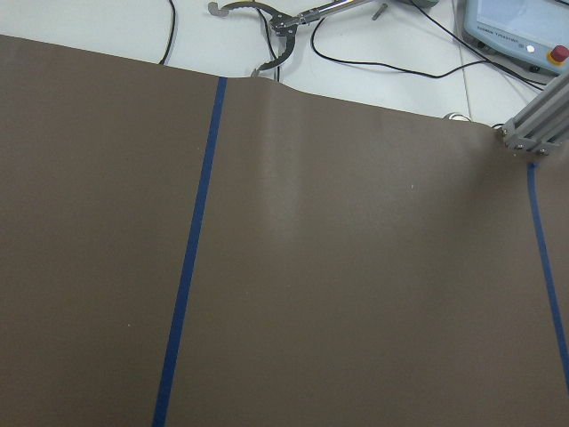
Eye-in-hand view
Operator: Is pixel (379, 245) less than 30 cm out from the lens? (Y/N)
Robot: N
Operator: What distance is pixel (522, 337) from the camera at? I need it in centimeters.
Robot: 43.1
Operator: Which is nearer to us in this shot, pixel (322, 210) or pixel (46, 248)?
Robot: pixel (46, 248)
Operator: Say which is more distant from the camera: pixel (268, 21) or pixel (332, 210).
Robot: pixel (268, 21)
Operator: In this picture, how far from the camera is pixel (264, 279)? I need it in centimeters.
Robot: 40.5
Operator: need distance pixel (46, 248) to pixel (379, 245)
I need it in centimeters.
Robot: 32.7
